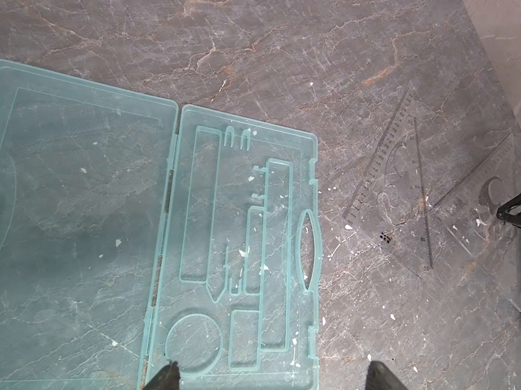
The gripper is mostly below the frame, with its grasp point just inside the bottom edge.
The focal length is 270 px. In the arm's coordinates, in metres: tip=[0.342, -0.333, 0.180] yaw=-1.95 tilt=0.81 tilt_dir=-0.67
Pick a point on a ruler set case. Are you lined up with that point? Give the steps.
Ruler set case: at (54, 232)
Where the gripper would land if lowered straight down: (220, 344)
Gap right in the picture ≈ -0.143 m
Gap up in the picture ≈ 0.086 m
Picture right, in the arm's axes = (cos(yaw), sin(yaw)) = (cos(-1.95), sin(-1.95)) = (-0.370, -0.929)
Picture up, in the arm's axes = (-sin(yaw), cos(yaw)) = (0.929, -0.370)
Move = gap right × picture right + gap up × picture up = -0.143 × (-0.370, -0.929) + 0.086 × (0.929, -0.370) = (0.133, 0.101) m
Goal = tip + move = (0.342, -0.333) + (0.133, 0.101) = (0.475, -0.232) m
Distance to move = √(0.133² + 0.101²) = 0.167 m
Lined up (within 0.02 m)? 0.167 ≥ 0.02, so no
